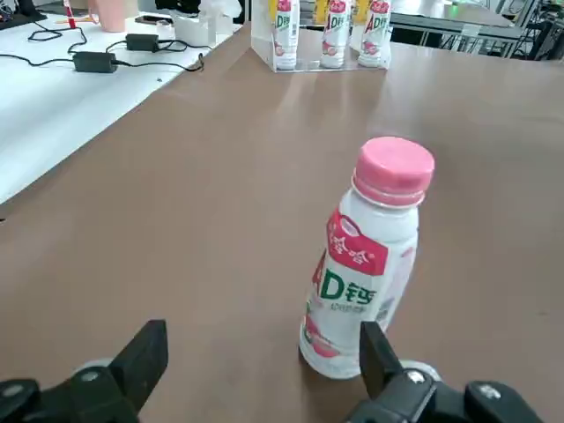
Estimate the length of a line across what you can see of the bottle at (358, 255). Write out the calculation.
Real span ≈ 5.5 cm
Edges: (326, 247), (411, 270)
Apparent span = √((411 − 326)² + (270 − 247)²) = 88 px
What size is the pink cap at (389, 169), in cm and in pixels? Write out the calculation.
Real span ≈ 3.8 cm
Edges: (358, 161), (429, 181)
Apparent span = √((429 − 358)² + (181 − 161)²) = 74 px
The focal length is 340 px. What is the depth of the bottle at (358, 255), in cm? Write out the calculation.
Distance from the camera = focal length × real span ÷ apparent span = 340 × 5.5 ÷ 88 = 21.2 cm
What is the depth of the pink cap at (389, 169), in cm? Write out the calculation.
Distance from the camera = focal length × real span ÷ apparent span = 340 × 3.8 ÷ 74 = 17.5 cm
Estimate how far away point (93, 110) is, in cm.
63.6
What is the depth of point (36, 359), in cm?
28.0
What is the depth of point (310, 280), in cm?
36.8
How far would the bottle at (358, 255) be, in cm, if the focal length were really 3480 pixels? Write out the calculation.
Distance from the camera = focal length × real span ÷ apparent span = 3480 × 5.5 ÷ 88 = 217.5 cm
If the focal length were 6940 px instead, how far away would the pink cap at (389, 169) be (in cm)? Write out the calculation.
Distance from the camera = focal length × real span ÷ apparent span = 6940 × 3.8 ÷ 74 = 356.4 cm
